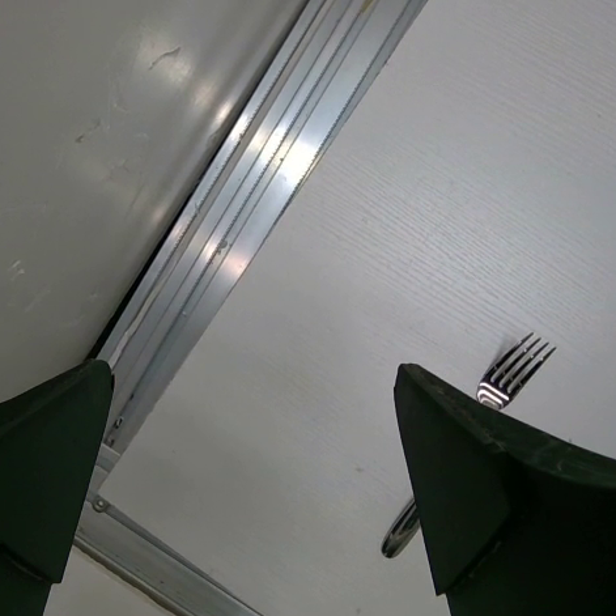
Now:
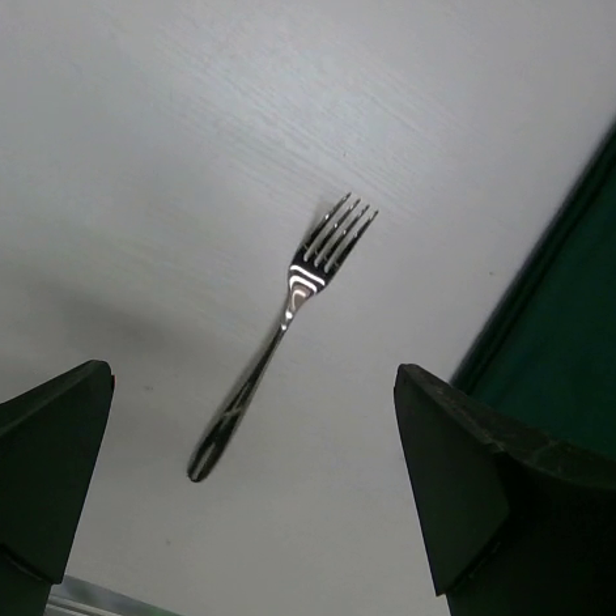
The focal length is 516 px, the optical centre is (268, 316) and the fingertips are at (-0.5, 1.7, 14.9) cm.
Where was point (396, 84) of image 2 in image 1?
[570, 255]
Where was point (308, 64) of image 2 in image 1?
[500, 240]
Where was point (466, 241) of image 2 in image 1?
out of view
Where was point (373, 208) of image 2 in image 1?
[552, 345]
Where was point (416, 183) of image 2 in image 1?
[588, 329]
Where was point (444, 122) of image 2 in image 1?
[611, 283]
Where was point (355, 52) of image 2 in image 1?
[536, 232]
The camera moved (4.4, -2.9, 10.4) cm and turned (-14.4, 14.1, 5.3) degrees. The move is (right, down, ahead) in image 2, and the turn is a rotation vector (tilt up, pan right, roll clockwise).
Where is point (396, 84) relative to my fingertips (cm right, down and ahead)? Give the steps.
In image 1: (570, 255)
Lens distortion: small, but the point shifts too little to triangulate reliably
Depth: about 27.6 cm
Right of the camera = (x - centre x) * depth / focal length = (396 - 268) * 27.6 / 516 = 6.8 cm
Down from the camera = (y - centre y) * depth / focal length = (84 - 316) * 27.6 / 516 = -12.4 cm
Offset = (right, down, depth) - fingertips = (6.8, -12.4, 27.6) - (-0.5, 1.7, 14.9) = (7.3, -14.1, 12.7) cm
Between the fingers? no
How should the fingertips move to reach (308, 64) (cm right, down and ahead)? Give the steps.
In image 1: (500, 240)
Lens distortion: small
Without the rotation = (500, 240) rotated by (14.4, -14.1, -5.3) degrees = (357, 94)
Disparity in x = 357 - 308 = 49 px
Pixels from centre = 357 - 268 = 89 px
Depth = (focal length * move right - pixels from centre * move ahead) / disparity = (516 * 4.4 - 89 * 10.4) / 49 = (2270.4 - 925.6) / 49 = 1344.8 / 49 = 27.4 cm
Right of the camera = (x - centre x) * depth / focal length = (308 - 268) * 27.4 / 516 = 2.1 cm
Down from the camera = (y - centre y) * depth / focal length = (64 - 316) * 27.4 / 516 = -13.4 cm
Offset = (right, down, depth) - fingertips = (2.1, -13.4, 27.4) - (-0.5, 1.7, 14.9) = (2.6, -15.1, 12.5) cm
Between the fingers? no
